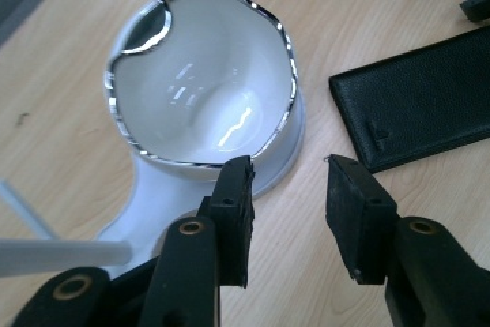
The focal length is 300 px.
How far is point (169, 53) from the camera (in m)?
0.22
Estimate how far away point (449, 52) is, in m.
0.26
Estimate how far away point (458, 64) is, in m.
0.25
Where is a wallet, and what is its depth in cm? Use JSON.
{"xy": [455, 91], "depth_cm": 24.6}
